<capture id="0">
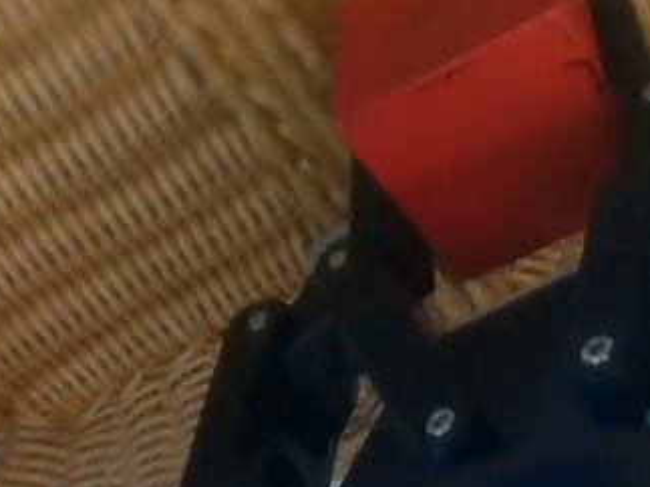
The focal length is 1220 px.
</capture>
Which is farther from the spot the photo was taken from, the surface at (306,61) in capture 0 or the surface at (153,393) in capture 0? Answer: Of the surface at (306,61) in capture 0 and the surface at (153,393) in capture 0, the more distant from the viewpoint is the surface at (153,393) in capture 0.
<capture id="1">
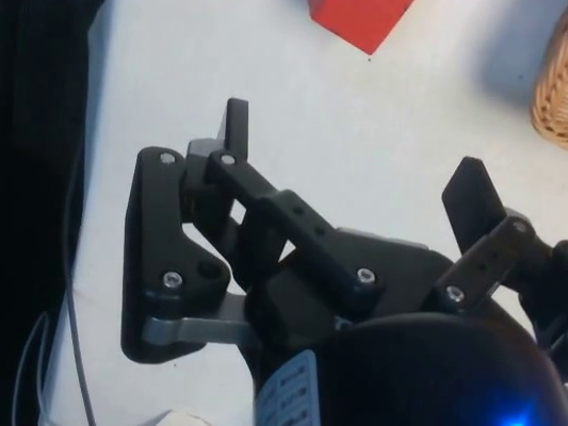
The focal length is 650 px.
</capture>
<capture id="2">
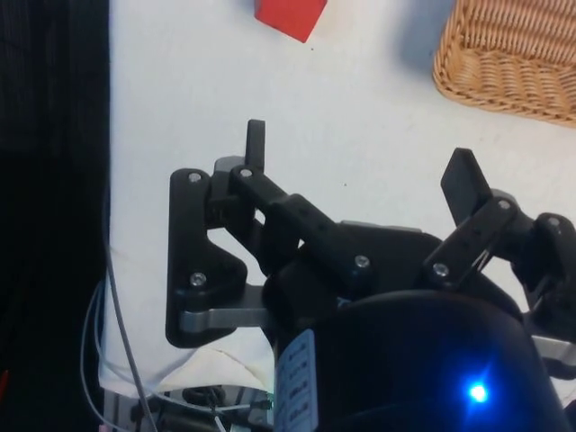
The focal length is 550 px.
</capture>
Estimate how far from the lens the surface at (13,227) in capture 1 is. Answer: Looking through the camera, the surface at (13,227) in capture 1 is about 1.332 metres away.
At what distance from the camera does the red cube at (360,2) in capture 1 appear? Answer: The distance between the lens and the red cube at (360,2) in capture 1 is 0.400 metres.
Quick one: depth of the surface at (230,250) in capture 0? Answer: Relative to the camera, the surface at (230,250) in capture 0 sits at a depth of 0.403 metres.
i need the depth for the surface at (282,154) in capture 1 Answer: The camera is separated from the surface at (282,154) in capture 1 by 0.533 metres.
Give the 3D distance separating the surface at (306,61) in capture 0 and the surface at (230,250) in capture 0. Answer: Straight-line distance, the surface at (306,61) in capture 0 to the surface at (230,250) in capture 0: 0.115 metres.
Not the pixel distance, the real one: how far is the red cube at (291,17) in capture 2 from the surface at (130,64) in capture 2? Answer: Between the red cube at (291,17) in capture 2 and the surface at (130,64) in capture 2, the distance is 0.172 metres.
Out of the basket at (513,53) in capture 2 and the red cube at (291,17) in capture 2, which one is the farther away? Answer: When the basket at (513,53) in capture 2 and the red cube at (291,17) in capture 2 are compared by camera distance, the farther is the basket.
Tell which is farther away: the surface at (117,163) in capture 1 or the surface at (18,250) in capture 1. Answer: Of the surface at (117,163) in capture 1 and the surface at (18,250) in capture 1, the one farther from the camera is the surface at (18,250) in capture 1.
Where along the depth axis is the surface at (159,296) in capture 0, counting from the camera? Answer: Relative to the camera, the surface at (159,296) in capture 0 sits at a depth of 0.413 metres.
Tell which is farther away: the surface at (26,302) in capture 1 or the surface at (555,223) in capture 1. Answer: Ranking the surface at (26,302) in capture 1 and the surface at (555,223) in capture 1 by depth, the farther comes out as the surface at (26,302) in capture 1.
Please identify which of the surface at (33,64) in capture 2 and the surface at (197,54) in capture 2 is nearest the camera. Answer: Between the surface at (197,54) in capture 2 and the surface at (33,64) in capture 2, the nearer to the camera turns out to be the surface at (197,54) in capture 2.
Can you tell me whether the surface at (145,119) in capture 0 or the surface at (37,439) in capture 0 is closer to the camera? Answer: Comparing how far the surface at (145,119) in capture 0 and the surface at (37,439) in capture 0 are from the camera, the nearer is the surface at (145,119) in capture 0.
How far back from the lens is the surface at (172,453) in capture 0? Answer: From the lens, the surface at (172,453) in capture 0 is about 0.416 metres away.
